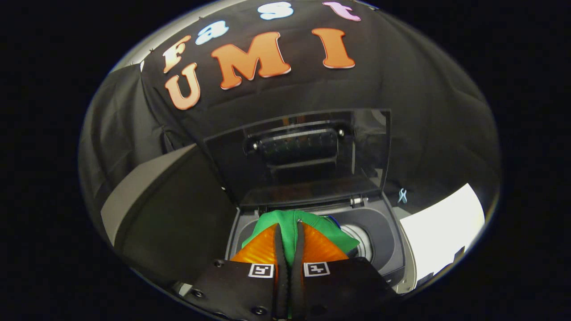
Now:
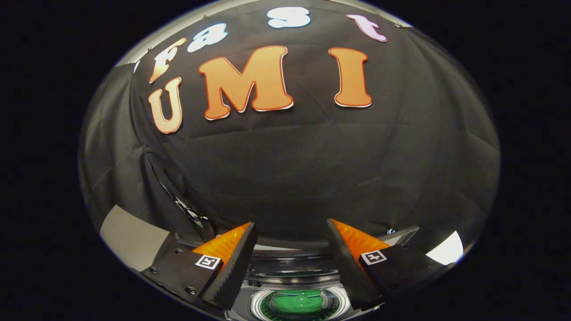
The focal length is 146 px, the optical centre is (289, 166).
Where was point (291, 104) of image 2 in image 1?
[290, 69]
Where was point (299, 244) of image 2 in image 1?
hidden
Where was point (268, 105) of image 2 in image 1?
[272, 72]
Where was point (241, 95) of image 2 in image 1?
[249, 68]
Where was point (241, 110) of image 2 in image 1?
[250, 78]
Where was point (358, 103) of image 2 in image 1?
[343, 64]
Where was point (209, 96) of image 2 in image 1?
[223, 72]
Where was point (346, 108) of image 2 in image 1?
[334, 69]
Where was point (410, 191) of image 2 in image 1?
[410, 144]
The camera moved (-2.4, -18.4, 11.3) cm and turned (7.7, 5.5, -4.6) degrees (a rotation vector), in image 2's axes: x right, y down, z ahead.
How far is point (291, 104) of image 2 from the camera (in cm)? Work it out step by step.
Match in image 1: (290, 69)
Lens distortion: too large to triangulate
Estimated depth ≈ 51.2 cm
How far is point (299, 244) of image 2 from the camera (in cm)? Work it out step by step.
Match in image 1: hidden, so can't triangulate
Estimated depth ≈ 99.7 cm
